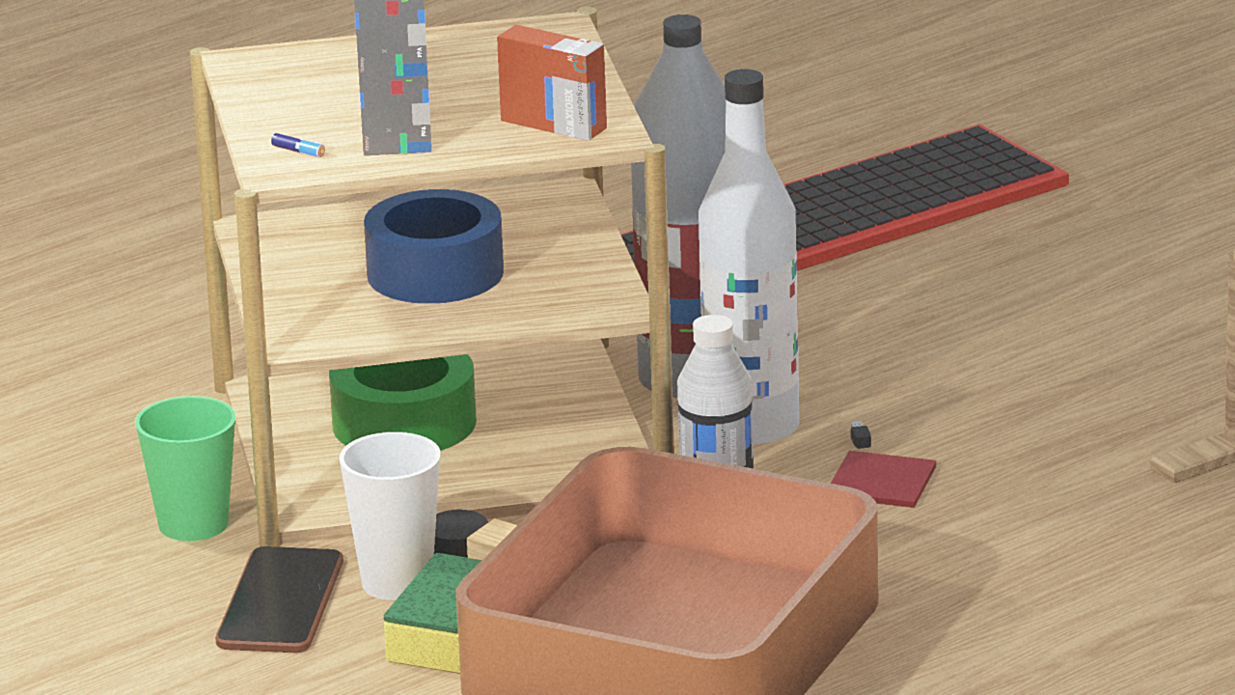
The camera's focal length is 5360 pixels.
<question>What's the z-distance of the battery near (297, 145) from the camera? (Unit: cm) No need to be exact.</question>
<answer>I'd estimate 405 cm.</answer>
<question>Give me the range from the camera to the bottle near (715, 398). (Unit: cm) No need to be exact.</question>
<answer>408 cm.</answer>
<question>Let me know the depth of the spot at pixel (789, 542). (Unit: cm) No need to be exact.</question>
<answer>About 405 cm.</answer>
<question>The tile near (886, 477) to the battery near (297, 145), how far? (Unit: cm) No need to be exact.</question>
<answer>53 cm</answer>
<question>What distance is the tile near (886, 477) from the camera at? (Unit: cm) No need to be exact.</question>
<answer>It's roughly 418 cm from the lens.</answer>
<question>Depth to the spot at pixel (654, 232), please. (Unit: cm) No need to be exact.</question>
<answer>Around 406 cm.</answer>
